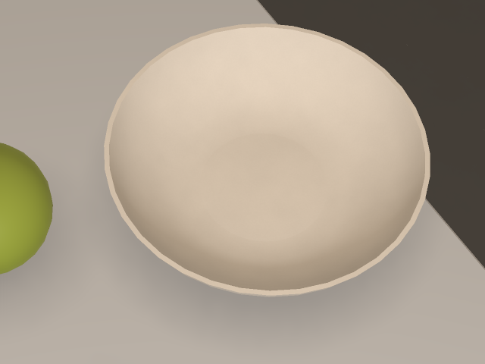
What is the distance between the camera and the bowl located at (267, 159)?
Approximately 29 inches

Please tell me the depth of the spot at pixel (242, 223) as seen from the camera.
Approximately 28 inches

From where the camera stands, is the spot at pixel (474, 58) or the spot at pixel (267, 36) closer?
The spot at pixel (267, 36)

Compute the depth of the spot at pixel (330, 95) in camera coordinates.
Approximately 30 inches

